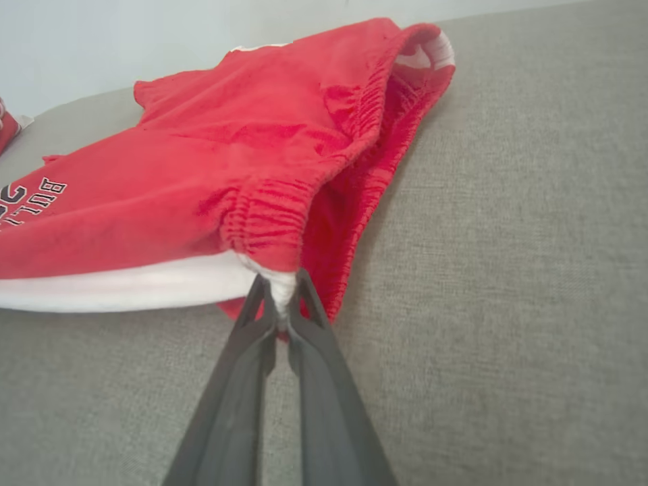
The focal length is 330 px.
Operator: Which of the spot at pixel (557, 32) and the spot at pixel (59, 148) is the camera farther from?
Robot: The spot at pixel (59, 148)
Operator: Relative to the spot at pixel (202, 108), how far back does the spot at pixel (240, 36) sit (cm)?
Robot: 26.8 centimeters
Operator: depth check: the spot at pixel (619, 191) beyond the spot at pixel (322, 115)? Write 1 for yes and 0 for no.
Robot: 0
Operator: How far away from the viewer does the spot at pixel (530, 35) sit (cm)?
Robot: 25.3 centimeters
Operator: How much distance lies between the spot at pixel (202, 108) and the spot at pixel (557, 32), point to point (cm)?
Robot: 26.7 centimeters
